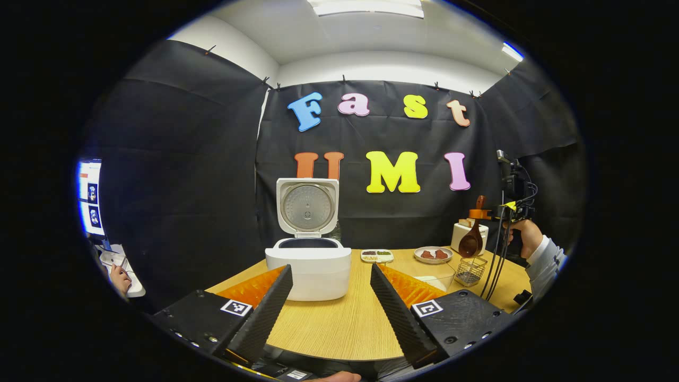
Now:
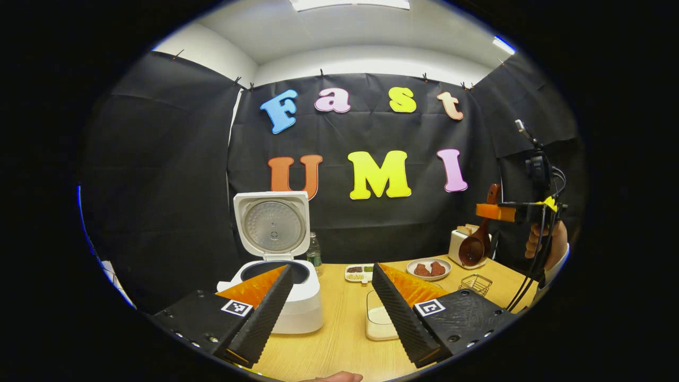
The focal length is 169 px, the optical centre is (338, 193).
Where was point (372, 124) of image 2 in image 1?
[388, 127]
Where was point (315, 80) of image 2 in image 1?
[338, 85]
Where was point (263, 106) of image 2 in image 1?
[290, 106]
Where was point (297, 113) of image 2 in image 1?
[321, 114]
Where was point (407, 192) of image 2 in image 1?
[417, 188]
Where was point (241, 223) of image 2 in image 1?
[280, 203]
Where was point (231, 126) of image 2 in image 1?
[260, 122]
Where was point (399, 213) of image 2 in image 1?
[410, 206]
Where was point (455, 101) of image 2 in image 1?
[463, 108]
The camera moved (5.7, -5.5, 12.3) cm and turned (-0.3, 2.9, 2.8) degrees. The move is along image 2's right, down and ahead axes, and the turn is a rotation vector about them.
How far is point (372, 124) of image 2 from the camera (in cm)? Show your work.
In image 1: (388, 127)
Lens distortion: too large to triangulate
Depth by eye: about 90.1 cm
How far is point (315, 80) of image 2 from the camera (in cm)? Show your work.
In image 1: (338, 85)
Lens distortion: too large to triangulate
Depth by eye: about 92.0 cm
